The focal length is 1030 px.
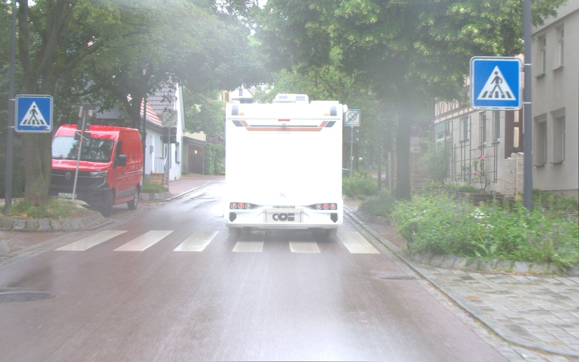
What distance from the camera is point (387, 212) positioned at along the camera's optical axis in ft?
83.4

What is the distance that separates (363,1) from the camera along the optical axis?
24491 millimetres

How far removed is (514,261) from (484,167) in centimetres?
2350

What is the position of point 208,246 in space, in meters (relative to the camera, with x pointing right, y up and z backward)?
(-1.42, -1.22, -18.50)

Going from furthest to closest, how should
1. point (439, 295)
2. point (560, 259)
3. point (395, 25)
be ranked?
point (395, 25) → point (560, 259) → point (439, 295)

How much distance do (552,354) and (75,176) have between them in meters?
20.2

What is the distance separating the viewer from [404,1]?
80.9 ft

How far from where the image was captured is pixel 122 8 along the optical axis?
21917 mm

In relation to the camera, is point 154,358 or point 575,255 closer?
point 154,358

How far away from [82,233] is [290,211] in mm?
5049

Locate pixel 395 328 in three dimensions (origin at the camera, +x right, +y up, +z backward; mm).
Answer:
(1015, -1415, -9708)

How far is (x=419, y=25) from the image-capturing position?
25.3m

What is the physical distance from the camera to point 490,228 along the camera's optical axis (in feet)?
50.0

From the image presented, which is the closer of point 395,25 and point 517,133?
point 395,25

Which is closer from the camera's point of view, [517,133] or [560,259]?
[560,259]

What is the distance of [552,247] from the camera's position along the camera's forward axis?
46.3 ft

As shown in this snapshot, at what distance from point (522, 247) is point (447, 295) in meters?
2.85

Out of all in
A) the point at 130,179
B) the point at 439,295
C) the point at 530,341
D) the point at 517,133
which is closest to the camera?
the point at 530,341

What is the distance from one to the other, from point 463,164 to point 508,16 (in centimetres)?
1664

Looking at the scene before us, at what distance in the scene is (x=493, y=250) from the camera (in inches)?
576

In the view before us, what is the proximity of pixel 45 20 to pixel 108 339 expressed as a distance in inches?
692

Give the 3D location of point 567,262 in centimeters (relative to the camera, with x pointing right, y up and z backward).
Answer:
(376, -115, -1392)

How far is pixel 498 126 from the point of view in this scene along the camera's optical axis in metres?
36.0
